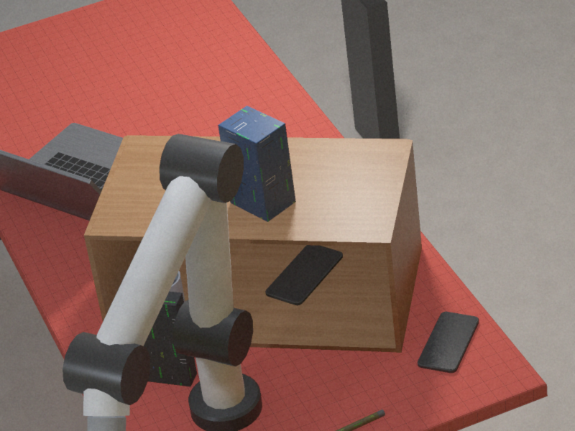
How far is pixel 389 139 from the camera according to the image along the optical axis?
3465mm

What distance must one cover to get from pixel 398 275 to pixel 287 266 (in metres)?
0.305

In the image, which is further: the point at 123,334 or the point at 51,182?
the point at 51,182

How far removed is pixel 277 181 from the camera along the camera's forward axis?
10.807 ft

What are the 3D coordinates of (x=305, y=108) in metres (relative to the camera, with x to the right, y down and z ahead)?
(0.035, -0.214, 3.992)

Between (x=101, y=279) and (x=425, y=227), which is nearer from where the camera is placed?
(x=101, y=279)

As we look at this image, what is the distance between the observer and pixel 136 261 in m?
3.014

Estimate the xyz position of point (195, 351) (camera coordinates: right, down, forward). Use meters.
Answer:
(-0.146, 0.217, 3.190)

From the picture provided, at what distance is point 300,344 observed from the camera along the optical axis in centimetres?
341.4

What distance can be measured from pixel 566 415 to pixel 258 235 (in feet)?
3.828

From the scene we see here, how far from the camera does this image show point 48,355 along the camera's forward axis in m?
4.527

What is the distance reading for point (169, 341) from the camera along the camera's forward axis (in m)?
3.318

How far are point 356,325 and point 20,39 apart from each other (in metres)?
1.257

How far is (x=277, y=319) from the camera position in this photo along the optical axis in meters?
3.473

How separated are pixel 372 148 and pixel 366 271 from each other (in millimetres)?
238

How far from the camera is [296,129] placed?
12.912ft

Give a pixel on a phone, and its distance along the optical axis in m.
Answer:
[304, 274], 3.548 m

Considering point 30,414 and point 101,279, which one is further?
point 30,414
